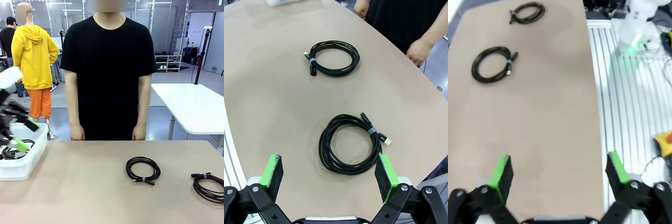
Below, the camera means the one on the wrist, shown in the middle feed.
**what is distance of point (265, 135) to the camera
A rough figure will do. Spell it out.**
thirty-five centimetres

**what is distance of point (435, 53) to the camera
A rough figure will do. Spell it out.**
two hundred sixteen centimetres

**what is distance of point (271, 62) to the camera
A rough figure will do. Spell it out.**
forty-seven centimetres

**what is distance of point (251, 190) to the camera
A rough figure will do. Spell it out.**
eight centimetres

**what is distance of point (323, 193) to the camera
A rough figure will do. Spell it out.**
thirty-one centimetres

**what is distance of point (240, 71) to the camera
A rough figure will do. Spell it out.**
forty-five centimetres

